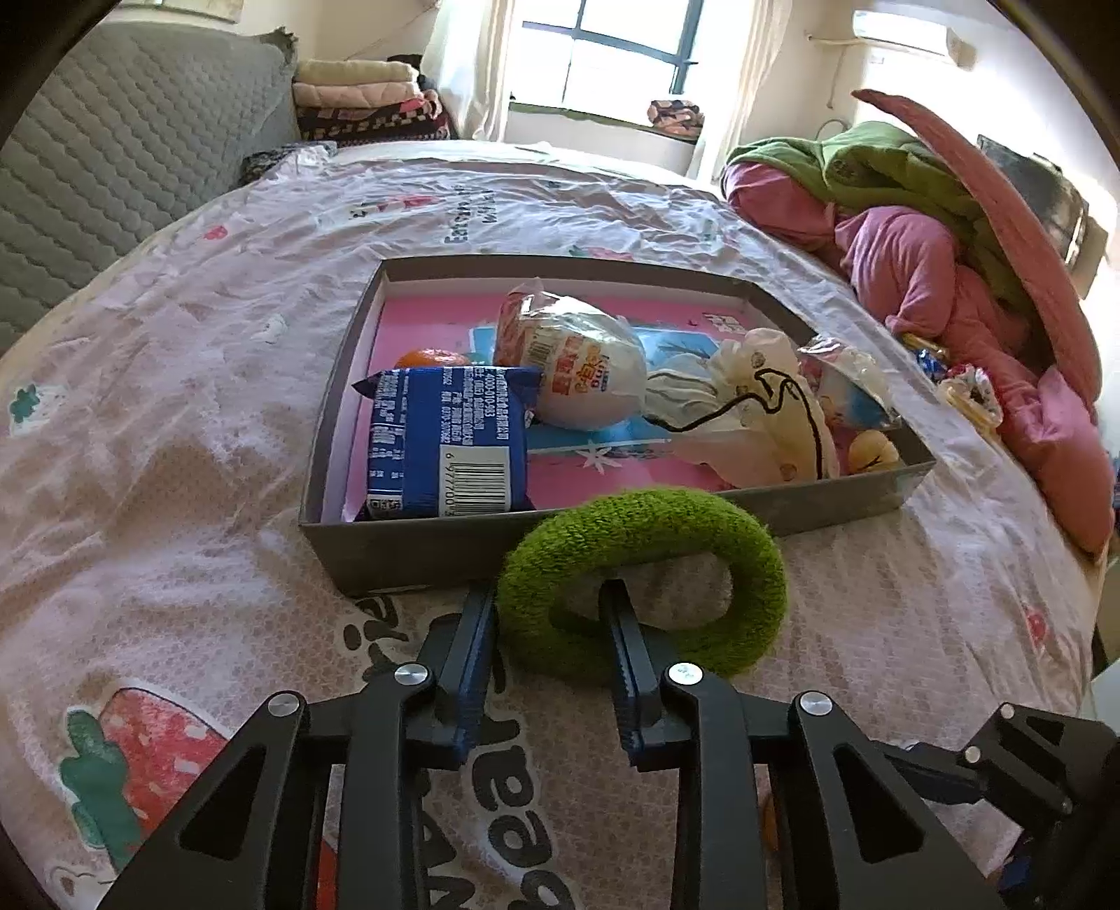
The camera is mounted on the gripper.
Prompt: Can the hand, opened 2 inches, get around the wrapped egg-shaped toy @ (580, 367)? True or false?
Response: False

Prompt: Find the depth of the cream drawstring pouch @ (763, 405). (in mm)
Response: 162 millimeters

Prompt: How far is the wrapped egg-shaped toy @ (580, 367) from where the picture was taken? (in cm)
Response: 15.9 centimeters

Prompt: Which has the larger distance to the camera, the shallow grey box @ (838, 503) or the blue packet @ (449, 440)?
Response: The shallow grey box

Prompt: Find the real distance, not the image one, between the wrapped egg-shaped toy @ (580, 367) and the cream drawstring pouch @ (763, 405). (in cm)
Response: 7.8 centimeters

